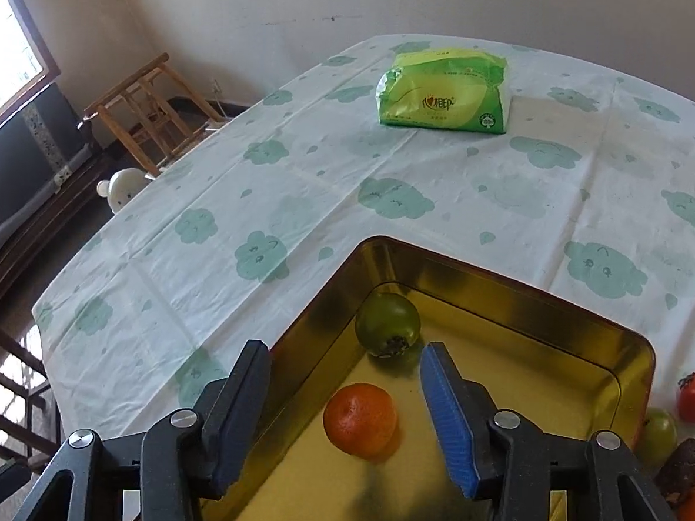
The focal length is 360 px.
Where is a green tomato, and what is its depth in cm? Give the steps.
Position in the image: (388, 319)
Edge pixels: (355, 325), (420, 325)
Span in the image = 420 - 355 = 65 px
Real span ≈ 3.6 cm
Depth = focal length * real span / span in the image = 360 * 3.6 / 65 = 19.9 cm
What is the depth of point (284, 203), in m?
0.332
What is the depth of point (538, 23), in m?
0.553
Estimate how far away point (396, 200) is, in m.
0.295
